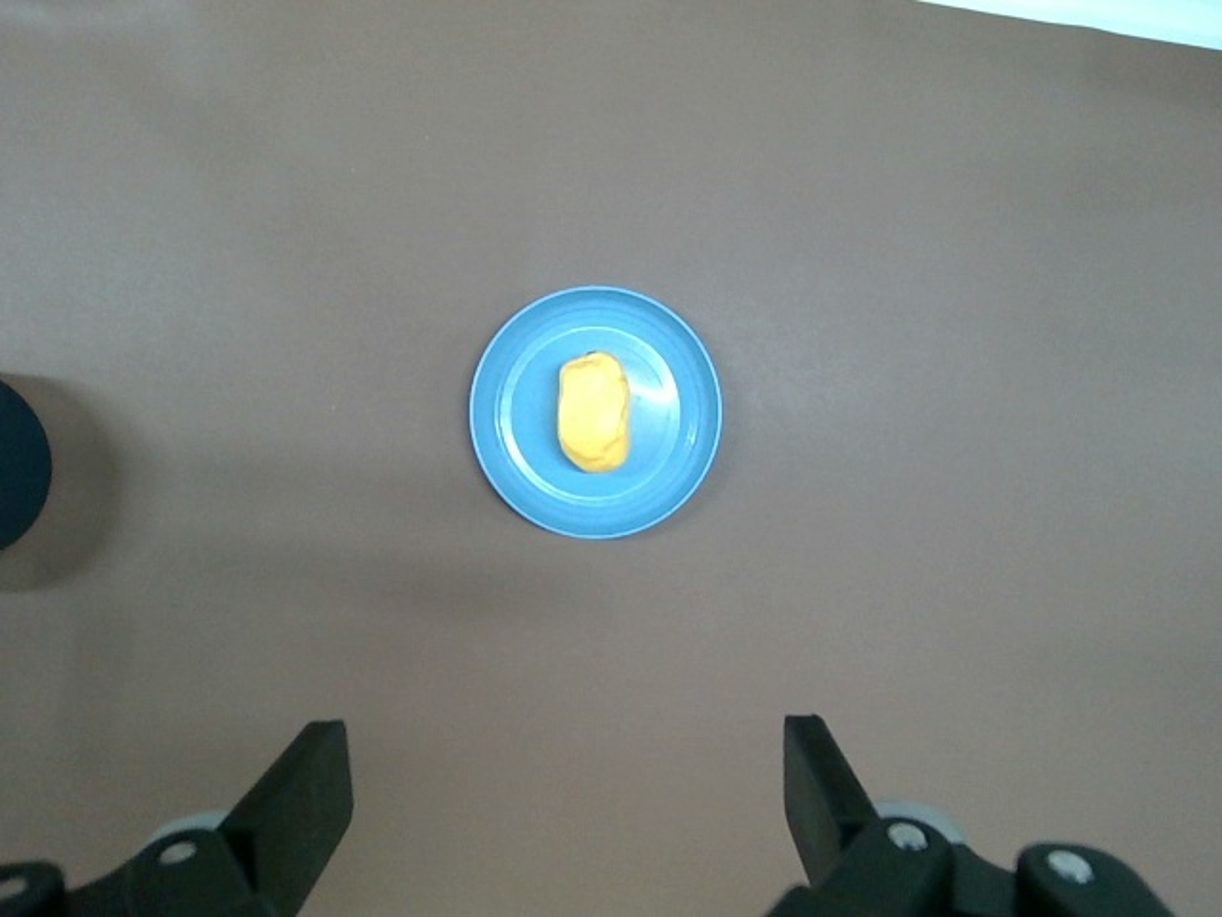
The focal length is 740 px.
Could you tell me the width of the plate seen at (x=562, y=497)? Spell it out.
Answer:
one hundred ninety-seven millimetres
